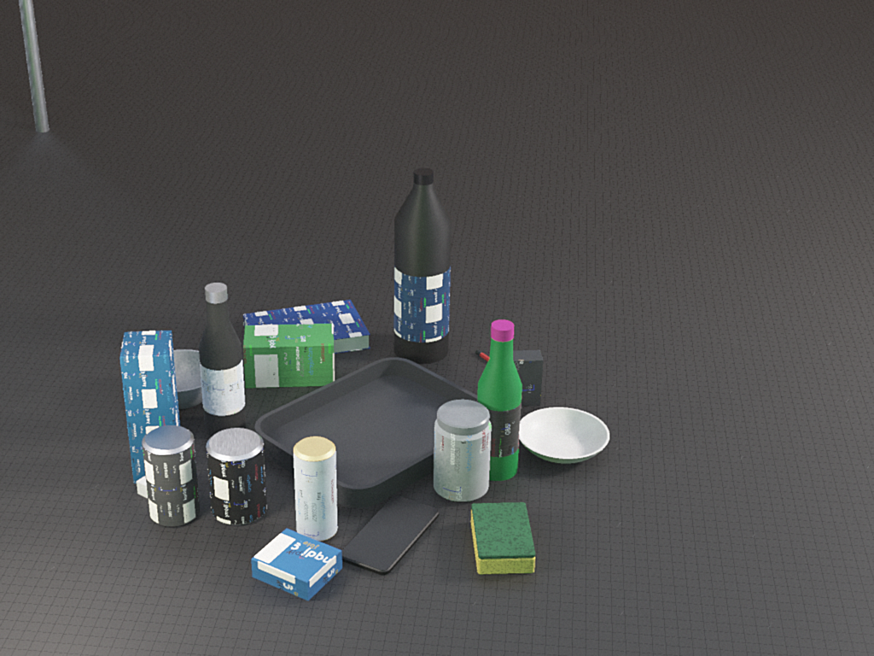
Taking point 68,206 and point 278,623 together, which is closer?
point 278,623

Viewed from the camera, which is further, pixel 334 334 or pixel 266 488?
pixel 334 334

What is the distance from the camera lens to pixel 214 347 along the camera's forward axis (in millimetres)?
1908

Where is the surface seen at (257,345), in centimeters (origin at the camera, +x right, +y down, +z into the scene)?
(-27.3, 2.7, 207.0)

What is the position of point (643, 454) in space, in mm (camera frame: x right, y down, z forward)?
(296, 182, 1960)

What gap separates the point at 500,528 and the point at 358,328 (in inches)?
22.39

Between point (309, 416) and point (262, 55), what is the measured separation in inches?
68.02

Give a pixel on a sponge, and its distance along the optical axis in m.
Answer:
[502,538], 1.736 m

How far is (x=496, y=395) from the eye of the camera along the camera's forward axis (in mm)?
1831

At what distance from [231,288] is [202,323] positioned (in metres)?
0.132

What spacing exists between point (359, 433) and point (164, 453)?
0.347 meters

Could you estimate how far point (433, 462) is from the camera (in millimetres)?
1906

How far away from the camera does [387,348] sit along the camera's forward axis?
2.213 m

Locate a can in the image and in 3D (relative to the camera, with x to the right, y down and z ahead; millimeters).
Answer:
(236, 476), at (-258, 191, 1757)

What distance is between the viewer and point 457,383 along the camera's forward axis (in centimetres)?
212.4

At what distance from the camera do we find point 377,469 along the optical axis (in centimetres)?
191.2

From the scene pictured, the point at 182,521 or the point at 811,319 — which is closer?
the point at 182,521

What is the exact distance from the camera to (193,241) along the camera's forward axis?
2551mm

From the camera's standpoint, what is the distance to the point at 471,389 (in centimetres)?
210.7
